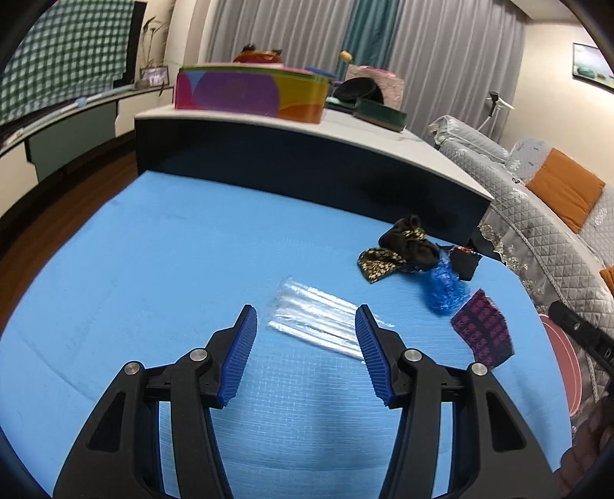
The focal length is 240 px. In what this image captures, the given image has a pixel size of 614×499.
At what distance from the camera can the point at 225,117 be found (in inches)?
10.35

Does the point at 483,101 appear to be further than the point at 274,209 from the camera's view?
Yes

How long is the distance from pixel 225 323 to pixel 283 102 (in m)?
0.280

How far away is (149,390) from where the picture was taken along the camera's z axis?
59 millimetres

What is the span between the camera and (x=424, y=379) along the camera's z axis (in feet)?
0.204

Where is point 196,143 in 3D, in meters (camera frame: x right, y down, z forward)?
(-0.157, -0.152, 0.284)

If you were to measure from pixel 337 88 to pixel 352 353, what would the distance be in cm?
76.1

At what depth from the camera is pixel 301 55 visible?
1.478 meters

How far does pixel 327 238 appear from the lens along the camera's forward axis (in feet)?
0.884

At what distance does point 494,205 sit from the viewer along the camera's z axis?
787 mm

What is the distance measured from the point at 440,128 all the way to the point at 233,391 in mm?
1866

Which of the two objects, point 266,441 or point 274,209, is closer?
point 266,441

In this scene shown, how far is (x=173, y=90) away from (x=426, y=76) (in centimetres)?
202.2

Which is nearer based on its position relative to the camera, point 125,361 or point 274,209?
point 125,361

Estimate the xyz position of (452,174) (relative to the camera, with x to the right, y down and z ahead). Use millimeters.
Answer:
(221, -116, 297)

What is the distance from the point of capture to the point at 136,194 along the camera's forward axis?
261 mm

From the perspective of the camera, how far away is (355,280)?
0.228 m
